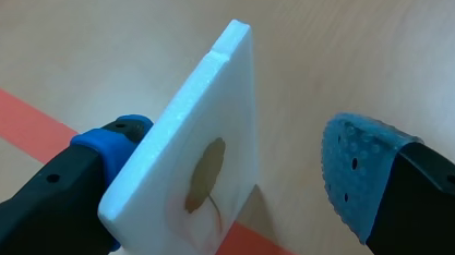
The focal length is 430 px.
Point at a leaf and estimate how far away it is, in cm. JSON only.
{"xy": [207, 169], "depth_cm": 11.3}
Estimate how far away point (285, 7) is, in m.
0.217
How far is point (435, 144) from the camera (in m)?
0.170
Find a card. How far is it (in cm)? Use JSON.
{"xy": [200, 123], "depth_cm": 9.8}
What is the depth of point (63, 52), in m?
0.209
